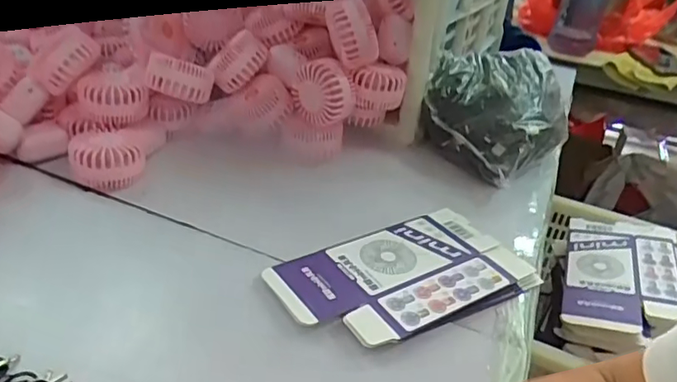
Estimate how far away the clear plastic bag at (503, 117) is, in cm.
67.8
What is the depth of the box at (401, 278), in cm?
48.3
